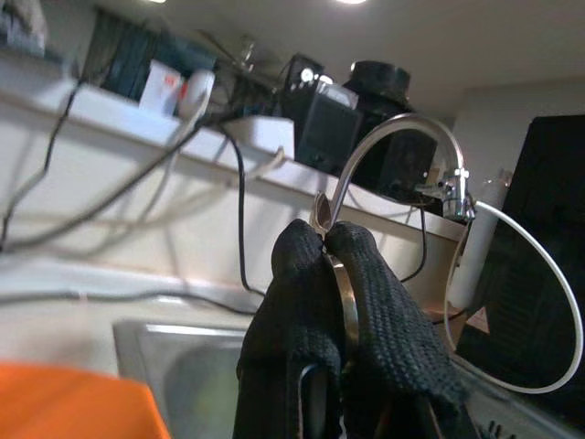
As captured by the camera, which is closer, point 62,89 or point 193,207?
point 62,89

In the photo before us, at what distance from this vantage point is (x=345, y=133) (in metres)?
0.70

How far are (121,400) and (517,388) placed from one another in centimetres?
59.6

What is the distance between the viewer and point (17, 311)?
1.254 feet

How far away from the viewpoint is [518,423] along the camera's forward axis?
51.5 cm

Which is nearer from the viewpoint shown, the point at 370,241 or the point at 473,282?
the point at 370,241

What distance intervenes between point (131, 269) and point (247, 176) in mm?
201

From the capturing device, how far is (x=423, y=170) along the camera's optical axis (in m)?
0.76

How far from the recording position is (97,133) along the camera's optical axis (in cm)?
43.1

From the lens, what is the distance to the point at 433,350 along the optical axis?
0.198 feet

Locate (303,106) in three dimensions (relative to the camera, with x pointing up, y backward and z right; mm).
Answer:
(212, -678, 18)

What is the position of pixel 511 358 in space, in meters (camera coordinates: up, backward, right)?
(-0.223, -0.595, 0.355)

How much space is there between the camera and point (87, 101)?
399 millimetres

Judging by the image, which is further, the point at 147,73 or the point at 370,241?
the point at 147,73

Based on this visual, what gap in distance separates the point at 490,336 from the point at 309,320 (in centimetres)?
68.6

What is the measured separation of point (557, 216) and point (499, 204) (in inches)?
4.10

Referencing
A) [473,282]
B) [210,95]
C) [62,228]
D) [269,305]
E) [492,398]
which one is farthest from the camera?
[473,282]

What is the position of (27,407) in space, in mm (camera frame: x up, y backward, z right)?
(-101, -200, -145)

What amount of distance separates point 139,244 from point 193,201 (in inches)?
3.61

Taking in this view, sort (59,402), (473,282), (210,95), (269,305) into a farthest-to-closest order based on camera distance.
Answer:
(473,282)
(210,95)
(59,402)
(269,305)

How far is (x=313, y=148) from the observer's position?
2.216 feet

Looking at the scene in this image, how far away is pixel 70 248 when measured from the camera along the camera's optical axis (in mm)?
449

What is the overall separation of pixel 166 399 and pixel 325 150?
0.49 meters
